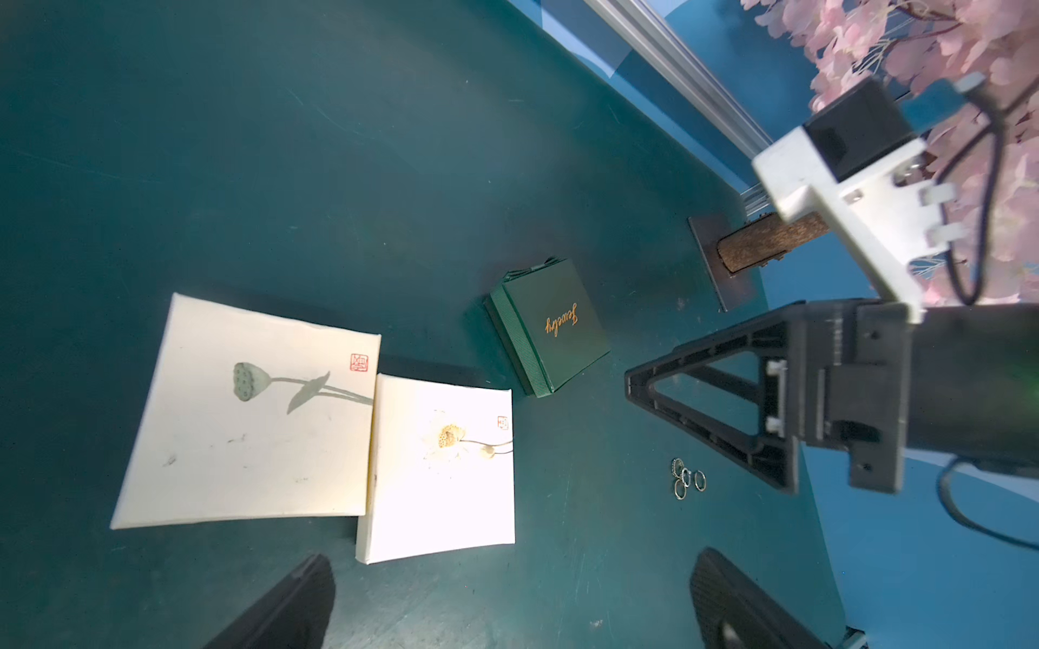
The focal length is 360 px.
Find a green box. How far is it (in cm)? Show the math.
Location: (539, 305)
Edges: (522, 270), (572, 377)
Apparent size = √((572 − 522)² + (377 − 270)²) = 118 px
True size ≈ 8.4 cm
Depth = focal length × true size / apparent size = 360 × 8.4 / 118 = 25.6 cm
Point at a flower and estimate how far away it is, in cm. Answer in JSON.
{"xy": [250, 377], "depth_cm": 16.1}
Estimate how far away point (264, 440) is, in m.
0.157
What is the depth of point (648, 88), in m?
0.507
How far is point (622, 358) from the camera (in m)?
0.366
